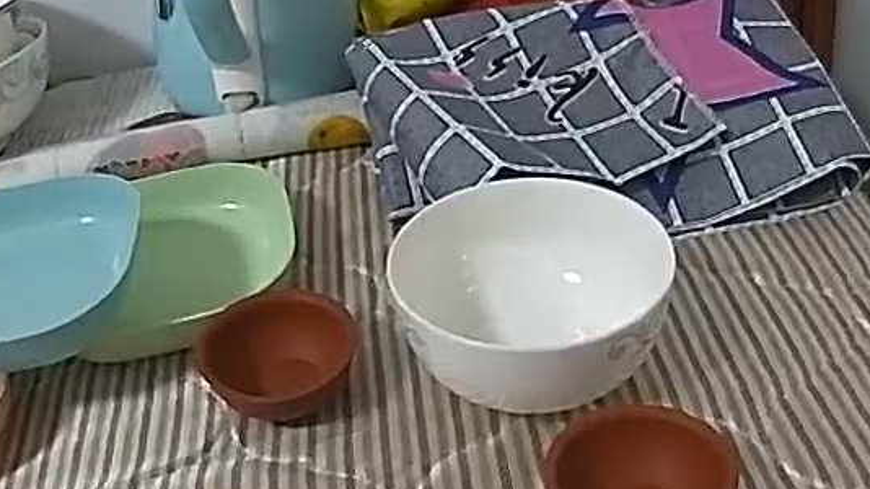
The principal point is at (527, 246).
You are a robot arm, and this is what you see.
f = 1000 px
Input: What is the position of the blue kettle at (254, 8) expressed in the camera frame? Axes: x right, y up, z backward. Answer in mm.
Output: [-188, 161, -594]
